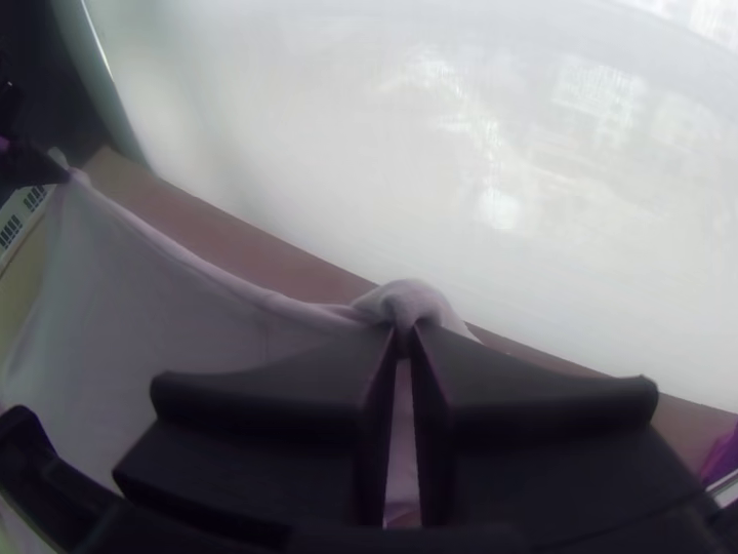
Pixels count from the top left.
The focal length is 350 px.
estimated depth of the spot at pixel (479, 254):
50 cm
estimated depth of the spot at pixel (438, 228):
51 cm
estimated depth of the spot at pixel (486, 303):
55 cm
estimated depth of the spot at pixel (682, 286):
33 cm
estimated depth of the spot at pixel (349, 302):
28 cm
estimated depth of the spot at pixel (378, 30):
33 cm
